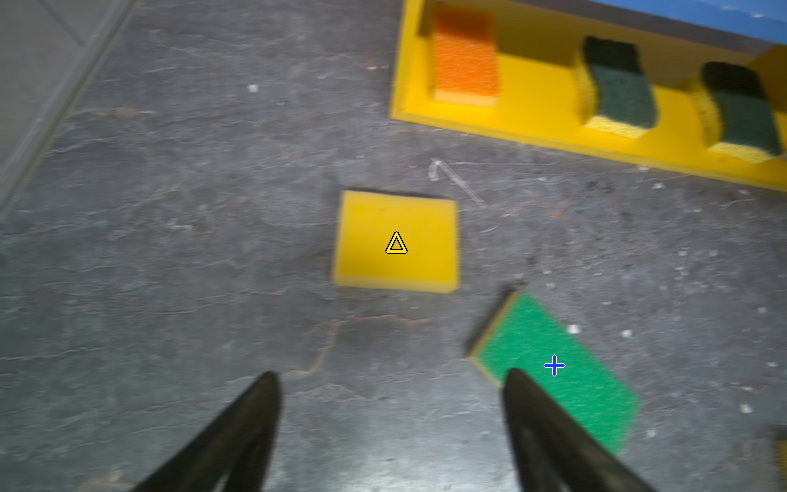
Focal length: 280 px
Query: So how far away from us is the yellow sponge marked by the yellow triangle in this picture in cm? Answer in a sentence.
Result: In this image, the depth of the yellow sponge marked by the yellow triangle is roughly 22.0cm.
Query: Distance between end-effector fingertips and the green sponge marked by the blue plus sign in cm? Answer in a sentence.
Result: The green sponge marked by the blue plus sign is located 18.2cm from the end effector's fingertips.
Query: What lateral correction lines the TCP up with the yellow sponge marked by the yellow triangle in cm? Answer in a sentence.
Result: Centering the tool tip on the yellow sponge marked by the yellow triangle calls for a sideways translation of 0.5cm right.
